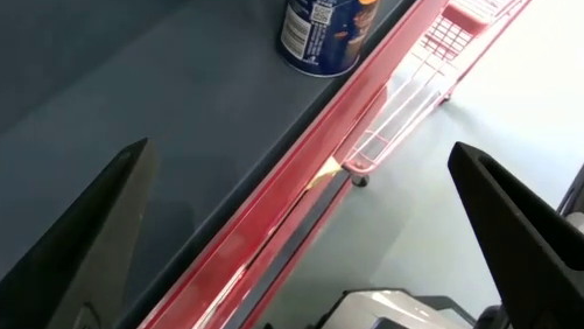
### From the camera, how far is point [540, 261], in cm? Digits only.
8.8

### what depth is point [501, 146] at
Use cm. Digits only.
146.2

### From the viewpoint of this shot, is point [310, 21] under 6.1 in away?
No

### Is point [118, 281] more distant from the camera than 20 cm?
No

